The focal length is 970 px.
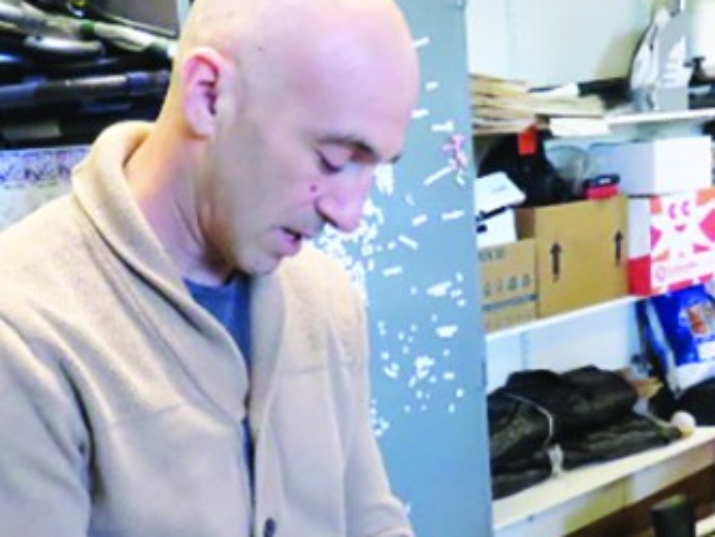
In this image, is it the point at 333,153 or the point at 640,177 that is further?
the point at 640,177

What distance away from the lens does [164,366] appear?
85 centimetres

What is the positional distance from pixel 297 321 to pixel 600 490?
8.74 feet

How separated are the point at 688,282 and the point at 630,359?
529mm

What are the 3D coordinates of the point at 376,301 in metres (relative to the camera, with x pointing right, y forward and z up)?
(0.04, 1.96, -0.07)

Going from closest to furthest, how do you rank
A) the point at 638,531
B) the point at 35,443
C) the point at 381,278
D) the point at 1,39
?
the point at 35,443
the point at 1,39
the point at 381,278
the point at 638,531

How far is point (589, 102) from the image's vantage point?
2879 mm

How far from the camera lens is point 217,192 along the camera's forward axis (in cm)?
86

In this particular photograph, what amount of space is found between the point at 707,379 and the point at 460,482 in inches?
60.8

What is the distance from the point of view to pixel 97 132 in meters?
1.60

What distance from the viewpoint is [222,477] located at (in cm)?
87

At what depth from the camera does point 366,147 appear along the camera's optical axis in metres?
0.85

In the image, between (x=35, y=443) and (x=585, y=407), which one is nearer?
(x=35, y=443)

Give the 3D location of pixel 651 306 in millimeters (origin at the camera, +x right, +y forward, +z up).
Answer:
(1019, 3361, -136)

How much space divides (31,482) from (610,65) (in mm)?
2978

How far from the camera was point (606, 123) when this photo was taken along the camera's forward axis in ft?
9.33

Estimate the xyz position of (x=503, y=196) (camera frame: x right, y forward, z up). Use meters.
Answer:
(0.38, 2.57, 0.18)

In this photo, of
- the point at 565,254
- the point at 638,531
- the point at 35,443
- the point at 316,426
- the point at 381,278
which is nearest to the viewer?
the point at 35,443

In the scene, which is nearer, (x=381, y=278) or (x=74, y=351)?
(x=74, y=351)

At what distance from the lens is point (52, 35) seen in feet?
4.84

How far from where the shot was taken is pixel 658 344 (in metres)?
3.36

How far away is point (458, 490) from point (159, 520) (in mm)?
1395

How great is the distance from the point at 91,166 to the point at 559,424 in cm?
223
